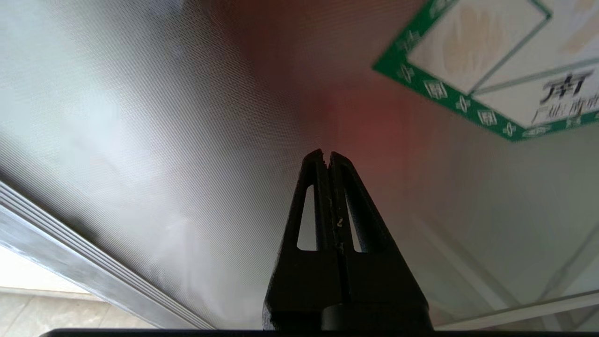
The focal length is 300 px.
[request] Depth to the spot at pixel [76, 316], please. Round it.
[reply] 1.6 metres
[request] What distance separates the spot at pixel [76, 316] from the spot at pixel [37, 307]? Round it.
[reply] 0.3 metres
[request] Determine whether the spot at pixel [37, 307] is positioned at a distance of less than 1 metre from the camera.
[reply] no
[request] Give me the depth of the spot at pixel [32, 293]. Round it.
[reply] 1.7 metres
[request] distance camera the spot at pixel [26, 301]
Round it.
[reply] 1.7 metres
